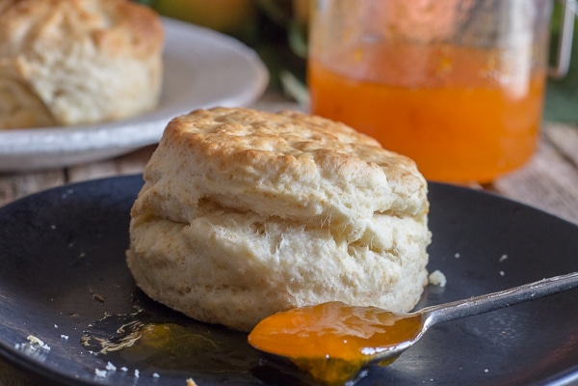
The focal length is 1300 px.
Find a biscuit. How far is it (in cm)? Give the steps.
Location: (275, 218)
Edges: (133, 212), (425, 224)
Span in pixels = √((425 - 133)² + (224 - 212)²) = 292 px
Physical span ≈ 6.4 cm
Distance from the camera = focal length · physical span / span in pixels = 1300 · 6.4 / 292 = 28.5 cm
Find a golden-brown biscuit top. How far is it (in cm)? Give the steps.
Location: (280, 169)
Edges: (153, 154), (425, 186)
Span in pixels = √((425 - 153)² + (186 - 154)²) = 274 px
Physical span ≈ 6.0 cm
Distance from the camera = focal length · physical span / span in pixels = 1300 · 6.0 / 274 = 28.5 cm
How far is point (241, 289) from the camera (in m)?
0.283
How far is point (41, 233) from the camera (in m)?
0.316
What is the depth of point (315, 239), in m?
0.281
